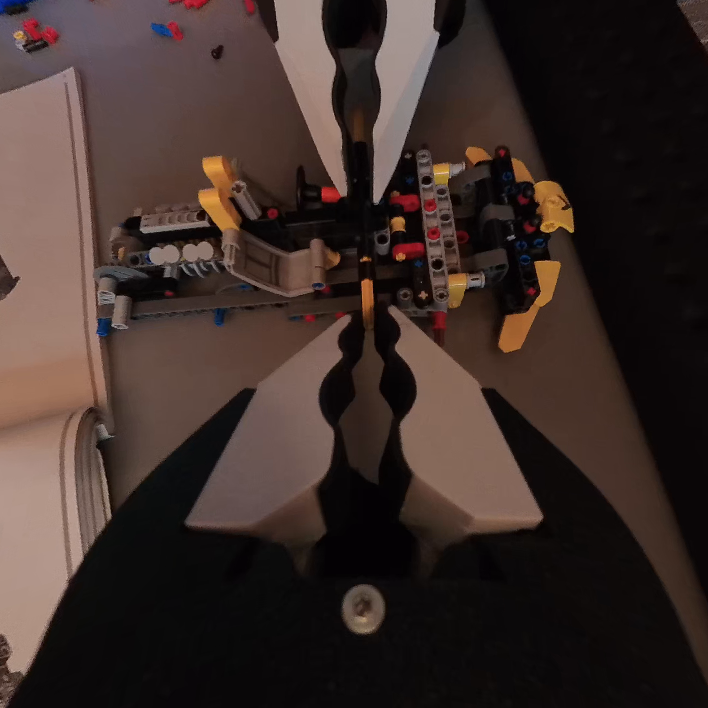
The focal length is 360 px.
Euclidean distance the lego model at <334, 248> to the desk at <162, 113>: 17.6 centimeters
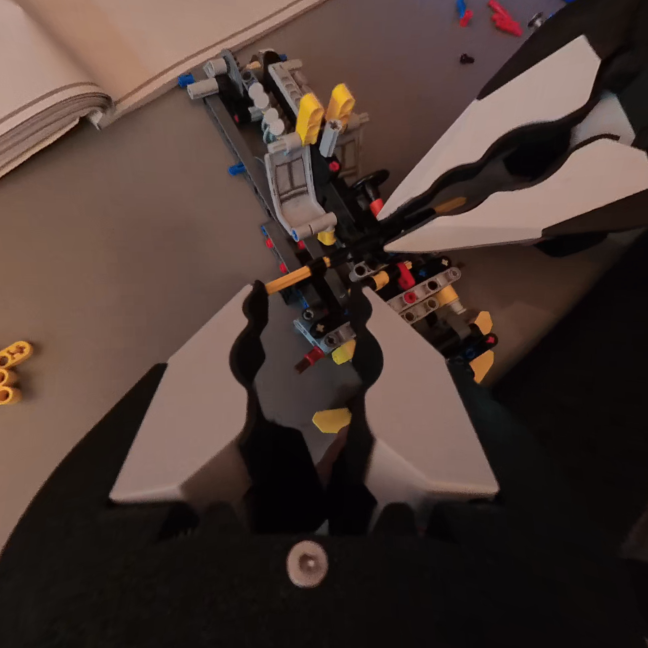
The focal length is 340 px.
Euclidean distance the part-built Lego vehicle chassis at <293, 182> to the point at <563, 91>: 11.7 centimeters
